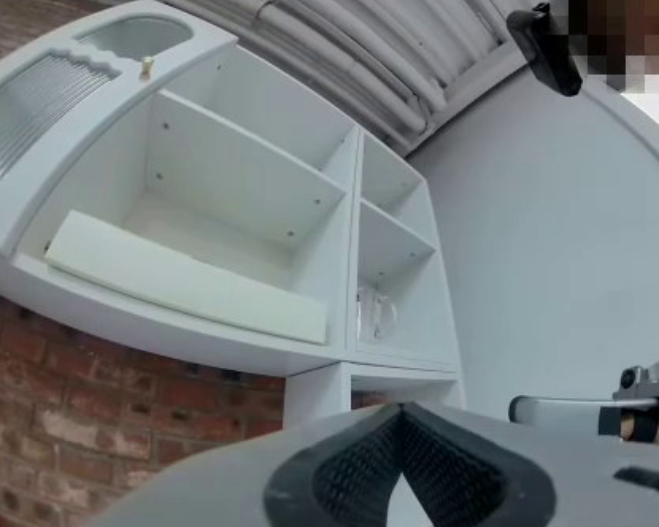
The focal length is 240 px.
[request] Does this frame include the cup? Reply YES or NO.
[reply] YES.
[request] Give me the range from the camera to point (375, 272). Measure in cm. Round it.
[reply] 71
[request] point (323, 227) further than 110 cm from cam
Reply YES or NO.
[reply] NO.
